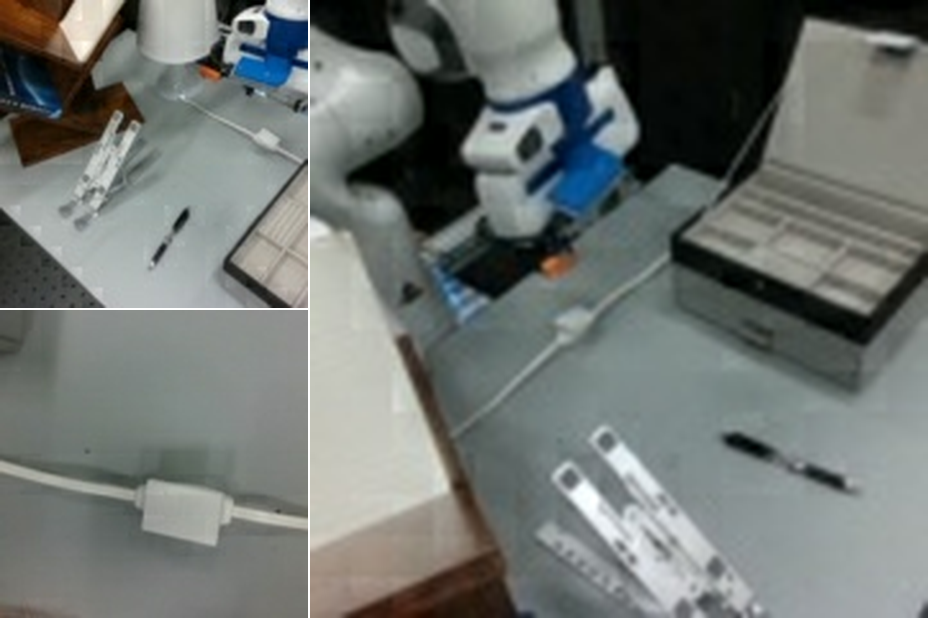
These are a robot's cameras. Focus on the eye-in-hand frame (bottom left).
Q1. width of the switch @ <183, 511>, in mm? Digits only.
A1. 30

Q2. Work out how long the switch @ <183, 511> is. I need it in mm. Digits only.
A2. 58

